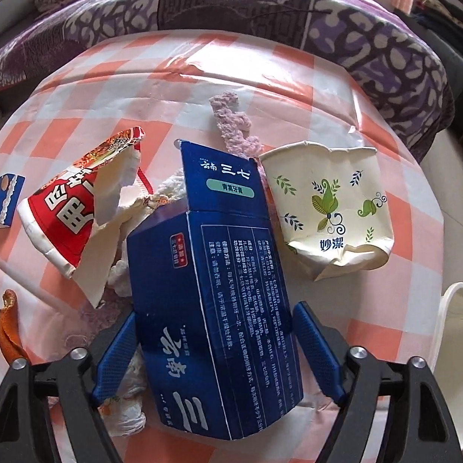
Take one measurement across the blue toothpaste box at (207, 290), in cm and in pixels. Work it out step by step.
Physical size ≈ 7.6 cm
Opposite edges: (134, 306), (282, 274)
Size in the image = √((282 − 134)² + (306 − 274)²) = 151 px
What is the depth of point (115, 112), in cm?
18.2
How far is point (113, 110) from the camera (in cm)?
18.3
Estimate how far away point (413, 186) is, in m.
0.16
